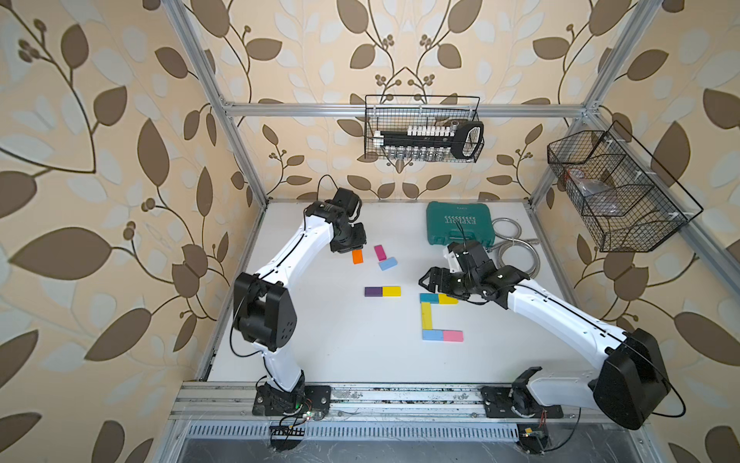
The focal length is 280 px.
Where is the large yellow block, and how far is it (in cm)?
(392, 291), 94.6 cm
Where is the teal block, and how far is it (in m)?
(423, 298), 0.954 m
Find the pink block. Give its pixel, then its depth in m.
(449, 335), 0.852 m
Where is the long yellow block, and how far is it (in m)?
(427, 307), 0.919 m
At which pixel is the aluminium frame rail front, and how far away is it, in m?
(201, 401), 0.764 m
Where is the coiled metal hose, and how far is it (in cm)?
(520, 253), 104.7 cm
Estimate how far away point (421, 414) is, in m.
0.736
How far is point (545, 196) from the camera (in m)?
1.198
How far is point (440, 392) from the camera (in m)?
0.768
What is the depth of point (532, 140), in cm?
104.2
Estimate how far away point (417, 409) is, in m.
0.737
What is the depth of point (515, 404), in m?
0.715
